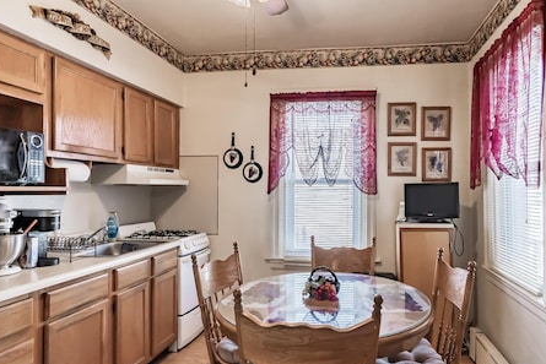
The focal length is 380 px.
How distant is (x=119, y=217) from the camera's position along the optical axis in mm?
3656

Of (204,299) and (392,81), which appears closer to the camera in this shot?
(204,299)

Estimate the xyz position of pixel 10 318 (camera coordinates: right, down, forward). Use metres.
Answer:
(-1.13, 0.59, 1.82)

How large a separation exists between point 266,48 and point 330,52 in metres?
0.60

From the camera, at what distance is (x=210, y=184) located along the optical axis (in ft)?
13.0

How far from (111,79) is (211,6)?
941mm

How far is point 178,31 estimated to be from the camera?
337 centimetres

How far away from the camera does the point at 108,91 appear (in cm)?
303

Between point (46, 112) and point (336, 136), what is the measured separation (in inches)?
87.8

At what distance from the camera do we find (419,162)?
11.2 ft

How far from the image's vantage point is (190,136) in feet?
13.2

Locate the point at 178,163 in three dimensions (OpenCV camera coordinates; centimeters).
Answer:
(-94, -19, 405)

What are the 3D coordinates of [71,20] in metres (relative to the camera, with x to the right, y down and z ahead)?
(-1.22, -1.00, 2.55)

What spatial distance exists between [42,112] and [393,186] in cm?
271

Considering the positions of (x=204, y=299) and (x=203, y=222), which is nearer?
(x=204, y=299)

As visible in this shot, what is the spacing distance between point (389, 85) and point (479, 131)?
3.20 feet

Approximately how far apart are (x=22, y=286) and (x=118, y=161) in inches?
55.3

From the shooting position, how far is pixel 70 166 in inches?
105

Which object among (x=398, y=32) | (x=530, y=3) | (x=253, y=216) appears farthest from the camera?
(x=253, y=216)

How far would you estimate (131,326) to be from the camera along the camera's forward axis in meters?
2.71

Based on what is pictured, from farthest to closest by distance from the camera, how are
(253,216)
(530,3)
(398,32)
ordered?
(253,216) → (398,32) → (530,3)

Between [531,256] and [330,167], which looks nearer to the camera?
[531,256]

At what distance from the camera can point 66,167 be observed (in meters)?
2.61
